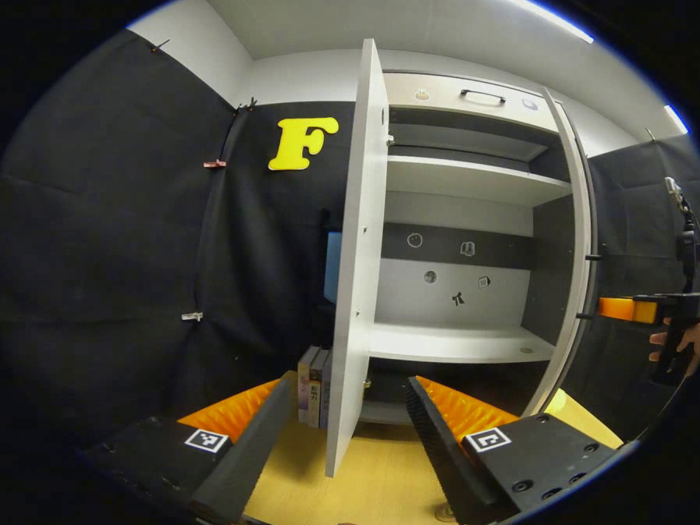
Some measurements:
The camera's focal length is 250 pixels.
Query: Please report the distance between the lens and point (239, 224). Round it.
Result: roughly 1.00 m
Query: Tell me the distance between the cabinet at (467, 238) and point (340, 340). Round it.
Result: roughly 0.64 m
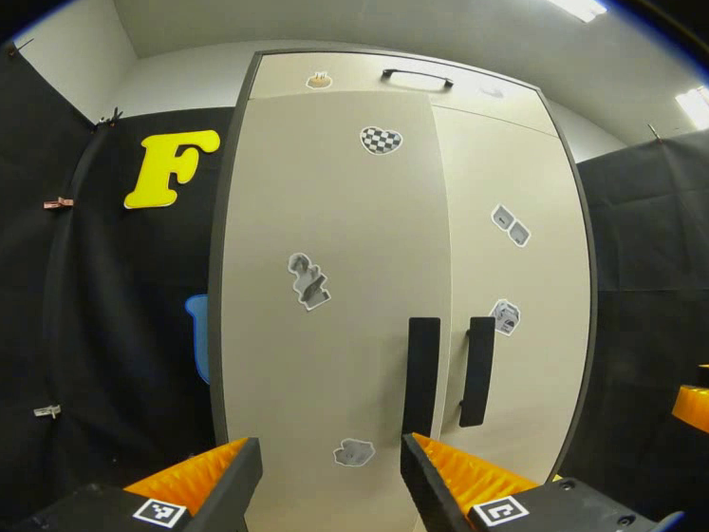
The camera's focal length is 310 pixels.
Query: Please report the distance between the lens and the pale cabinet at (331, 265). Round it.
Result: roughly 0.32 m
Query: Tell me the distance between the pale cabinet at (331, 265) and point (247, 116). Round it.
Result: roughly 0.28 m
